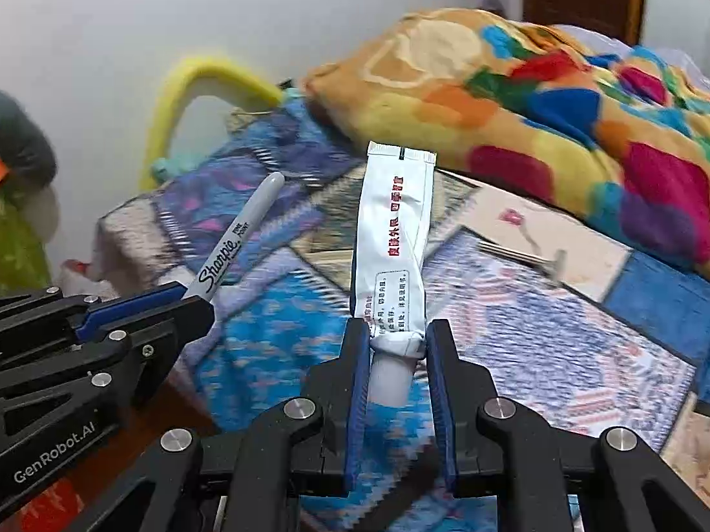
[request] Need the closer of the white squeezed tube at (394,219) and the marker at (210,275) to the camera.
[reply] The white squeezed tube
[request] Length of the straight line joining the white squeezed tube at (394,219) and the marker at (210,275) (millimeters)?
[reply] 90 millimeters
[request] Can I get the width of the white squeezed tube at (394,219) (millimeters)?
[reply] 23 millimeters
